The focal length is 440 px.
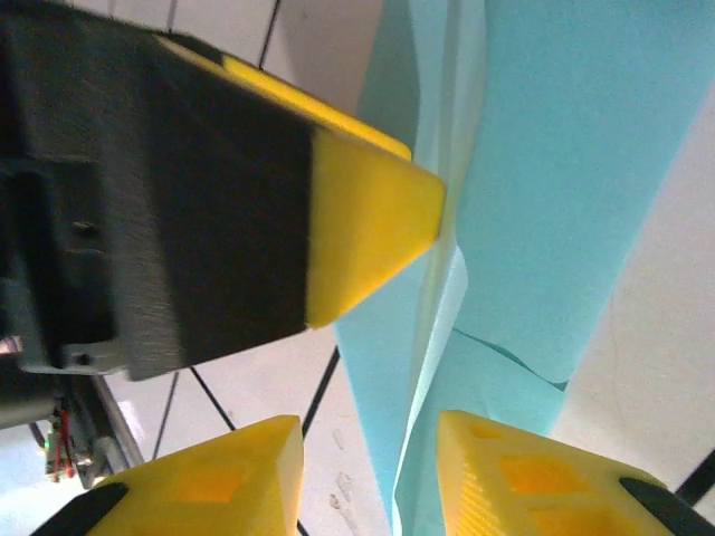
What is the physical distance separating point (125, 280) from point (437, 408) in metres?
0.099

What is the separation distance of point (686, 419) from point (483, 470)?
58 millimetres

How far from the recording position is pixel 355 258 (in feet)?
0.254

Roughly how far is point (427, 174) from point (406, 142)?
56 mm

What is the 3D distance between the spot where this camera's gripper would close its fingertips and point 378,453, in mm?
66

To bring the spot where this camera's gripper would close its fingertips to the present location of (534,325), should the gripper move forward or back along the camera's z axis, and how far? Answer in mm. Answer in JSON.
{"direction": "forward", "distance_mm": 21}

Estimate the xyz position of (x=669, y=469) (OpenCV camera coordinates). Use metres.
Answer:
(0.068, 0.043, 0.095)

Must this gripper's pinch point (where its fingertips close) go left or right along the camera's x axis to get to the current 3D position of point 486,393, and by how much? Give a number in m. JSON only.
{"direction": "right", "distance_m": 0.034}

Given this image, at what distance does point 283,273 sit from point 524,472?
0.051 m

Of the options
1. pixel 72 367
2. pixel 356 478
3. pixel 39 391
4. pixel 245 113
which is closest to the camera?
pixel 245 113

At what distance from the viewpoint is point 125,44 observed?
2.19 inches

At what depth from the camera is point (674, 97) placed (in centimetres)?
9.3

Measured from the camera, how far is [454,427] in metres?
0.079

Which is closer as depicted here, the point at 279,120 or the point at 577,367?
the point at 279,120

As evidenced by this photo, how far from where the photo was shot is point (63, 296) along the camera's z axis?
3.21 inches

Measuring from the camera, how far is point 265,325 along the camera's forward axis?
0.077m

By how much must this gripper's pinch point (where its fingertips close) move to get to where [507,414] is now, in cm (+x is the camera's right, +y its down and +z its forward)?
(3.9, 0.4, 2.7)

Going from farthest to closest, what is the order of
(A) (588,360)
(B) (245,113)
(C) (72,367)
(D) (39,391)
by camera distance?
(D) (39,391)
(A) (588,360)
(C) (72,367)
(B) (245,113)

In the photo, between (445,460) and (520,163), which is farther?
(520,163)

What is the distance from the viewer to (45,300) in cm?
7.8

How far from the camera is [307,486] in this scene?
17.8 centimetres

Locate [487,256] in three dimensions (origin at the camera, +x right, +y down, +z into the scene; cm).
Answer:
(3.6, -0.5, 12.3)

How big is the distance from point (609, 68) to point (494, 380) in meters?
0.083

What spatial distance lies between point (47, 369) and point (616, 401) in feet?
0.397

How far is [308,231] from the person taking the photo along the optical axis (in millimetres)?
72

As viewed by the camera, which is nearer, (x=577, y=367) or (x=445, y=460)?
(x=445, y=460)

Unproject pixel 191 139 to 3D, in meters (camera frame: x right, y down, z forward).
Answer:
(-0.023, -0.019, 0.062)
